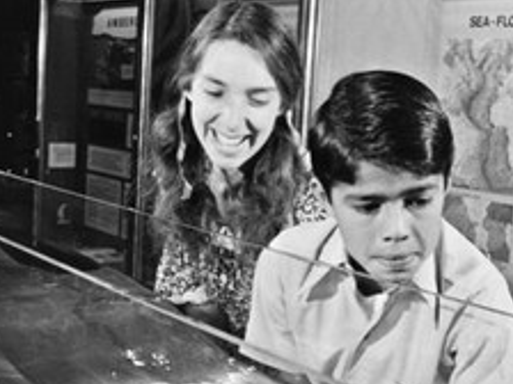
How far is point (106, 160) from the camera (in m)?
2.141
